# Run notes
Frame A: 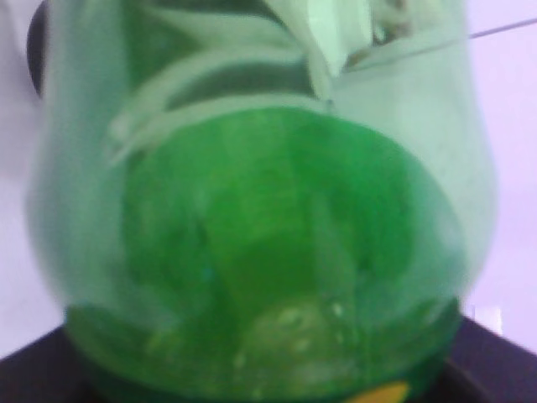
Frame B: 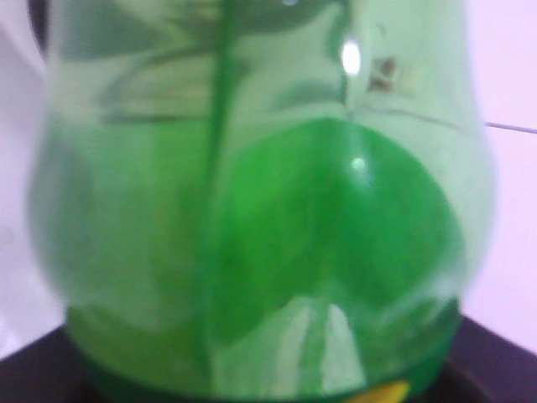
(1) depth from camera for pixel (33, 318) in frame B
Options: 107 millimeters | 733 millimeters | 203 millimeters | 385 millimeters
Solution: 203 millimeters
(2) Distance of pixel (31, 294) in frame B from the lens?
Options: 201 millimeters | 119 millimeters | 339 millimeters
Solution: 201 millimeters
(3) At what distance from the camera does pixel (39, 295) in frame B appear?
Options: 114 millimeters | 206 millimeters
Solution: 206 millimeters
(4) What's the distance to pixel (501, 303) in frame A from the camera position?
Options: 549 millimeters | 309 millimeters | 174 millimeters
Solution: 309 millimeters
